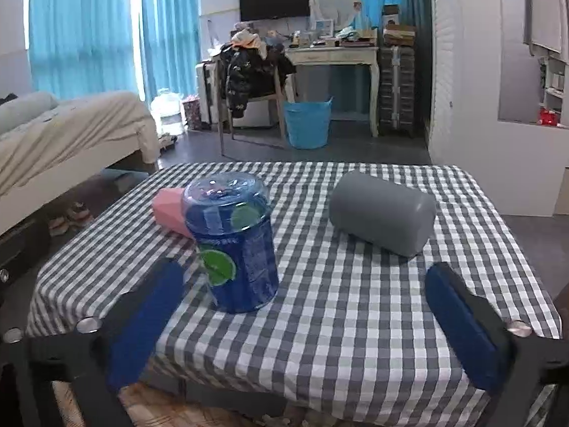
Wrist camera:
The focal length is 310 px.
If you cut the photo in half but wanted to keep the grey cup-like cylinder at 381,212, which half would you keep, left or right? Right.
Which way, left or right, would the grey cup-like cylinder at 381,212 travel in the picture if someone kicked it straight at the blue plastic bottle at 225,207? Left.
